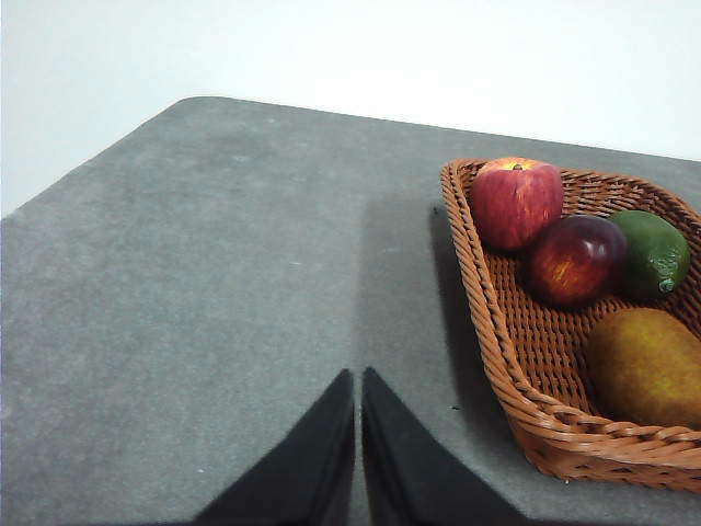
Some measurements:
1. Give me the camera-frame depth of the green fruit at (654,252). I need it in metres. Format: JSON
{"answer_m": 0.335}
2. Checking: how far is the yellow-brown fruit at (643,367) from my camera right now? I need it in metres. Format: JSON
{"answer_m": 0.244}
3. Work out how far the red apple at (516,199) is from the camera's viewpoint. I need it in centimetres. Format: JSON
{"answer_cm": 35.9}
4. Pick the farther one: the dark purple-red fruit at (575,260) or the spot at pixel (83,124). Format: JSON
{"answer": "spot at pixel (83,124)"}
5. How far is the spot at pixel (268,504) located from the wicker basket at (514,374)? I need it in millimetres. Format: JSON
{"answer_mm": 160}
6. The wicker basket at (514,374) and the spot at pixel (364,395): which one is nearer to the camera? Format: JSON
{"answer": "wicker basket at (514,374)"}
